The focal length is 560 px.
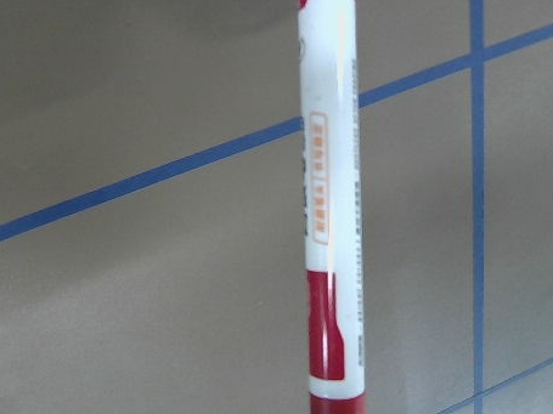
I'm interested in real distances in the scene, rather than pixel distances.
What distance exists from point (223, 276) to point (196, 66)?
0.532 feet

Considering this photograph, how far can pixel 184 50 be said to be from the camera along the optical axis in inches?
12.04

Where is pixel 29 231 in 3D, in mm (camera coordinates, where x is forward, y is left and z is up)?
(345, 148, -14)

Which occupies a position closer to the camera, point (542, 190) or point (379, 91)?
point (379, 91)

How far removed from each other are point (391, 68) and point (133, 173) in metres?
0.172

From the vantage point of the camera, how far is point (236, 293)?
426 mm

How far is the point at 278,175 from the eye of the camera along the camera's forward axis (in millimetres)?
373

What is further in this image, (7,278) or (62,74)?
(7,278)

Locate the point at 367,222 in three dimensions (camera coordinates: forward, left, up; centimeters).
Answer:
(42.3, -6.8, -1.2)

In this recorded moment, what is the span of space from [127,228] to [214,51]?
0.128 m

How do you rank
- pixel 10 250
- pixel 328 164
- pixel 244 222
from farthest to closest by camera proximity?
pixel 244 222
pixel 10 250
pixel 328 164

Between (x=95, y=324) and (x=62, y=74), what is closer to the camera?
(x=62, y=74)

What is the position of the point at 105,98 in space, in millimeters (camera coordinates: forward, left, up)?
(310, 94, 59)

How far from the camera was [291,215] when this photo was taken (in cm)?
39.6

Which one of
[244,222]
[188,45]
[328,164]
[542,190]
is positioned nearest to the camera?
[328,164]

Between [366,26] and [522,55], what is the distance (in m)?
0.123

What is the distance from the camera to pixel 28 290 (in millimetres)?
371

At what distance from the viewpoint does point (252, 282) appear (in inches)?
16.68

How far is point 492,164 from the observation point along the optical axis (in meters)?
0.425

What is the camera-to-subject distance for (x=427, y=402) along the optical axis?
600mm

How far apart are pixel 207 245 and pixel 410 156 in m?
0.156

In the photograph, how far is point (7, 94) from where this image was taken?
0.964 ft

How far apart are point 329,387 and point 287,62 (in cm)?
22.6
